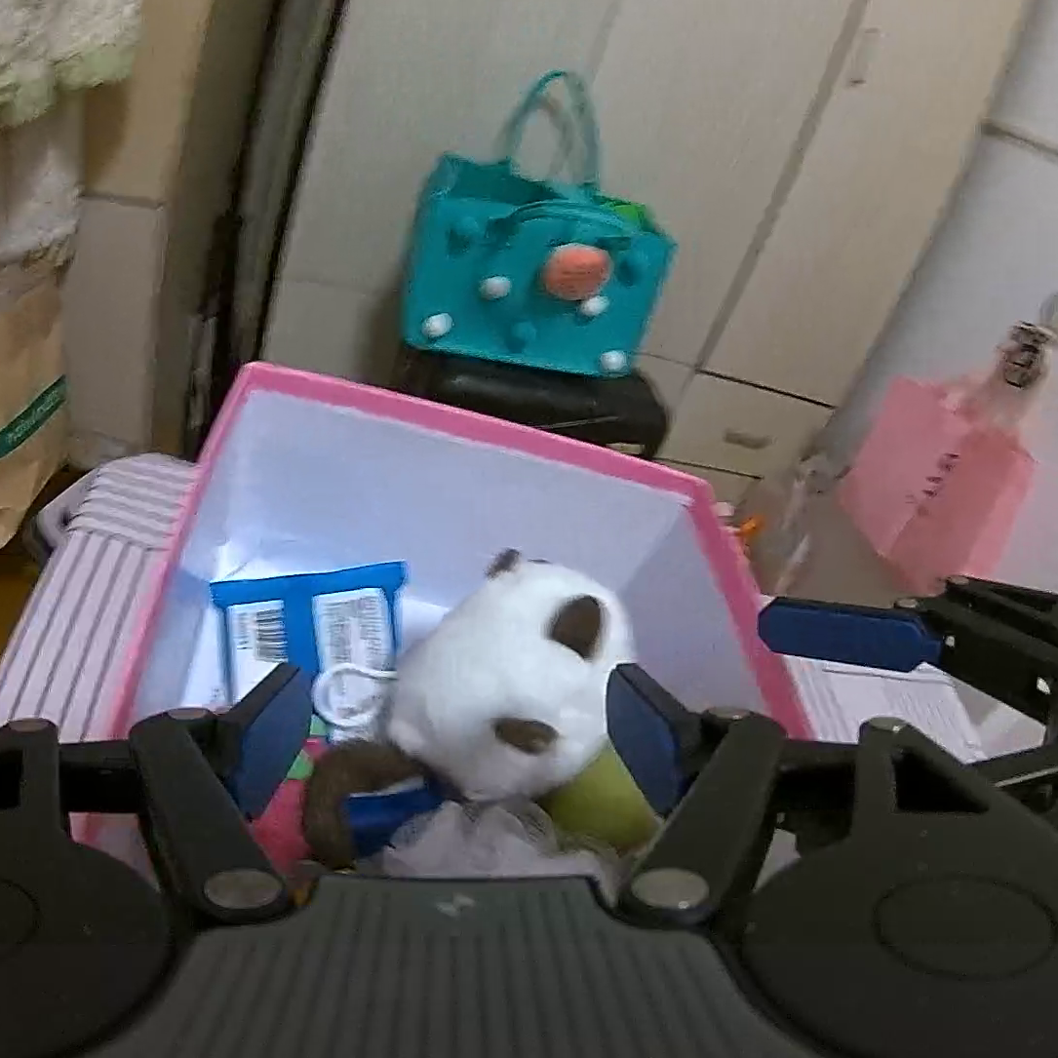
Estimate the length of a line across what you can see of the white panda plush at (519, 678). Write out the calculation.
Actual size ≈ 8.0 cm
Endpoints: (446, 780), (591, 579)
Size in the image = √((591 − 446)² + (780 − 579)²) = 248 px
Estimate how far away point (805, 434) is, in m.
1.285
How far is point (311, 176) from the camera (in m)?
0.864
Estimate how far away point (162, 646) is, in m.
0.199
